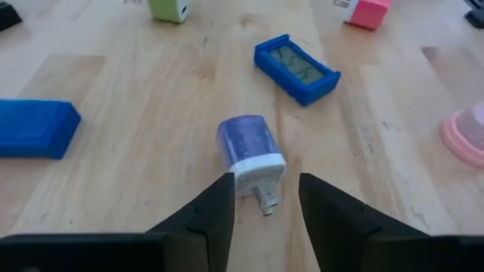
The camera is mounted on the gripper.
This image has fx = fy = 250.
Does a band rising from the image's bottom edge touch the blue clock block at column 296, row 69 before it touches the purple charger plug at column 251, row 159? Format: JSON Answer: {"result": "no"}
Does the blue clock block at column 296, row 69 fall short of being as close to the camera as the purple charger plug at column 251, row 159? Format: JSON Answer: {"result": "yes"}
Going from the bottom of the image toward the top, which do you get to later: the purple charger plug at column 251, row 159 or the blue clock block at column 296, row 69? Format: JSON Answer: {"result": "the blue clock block"}
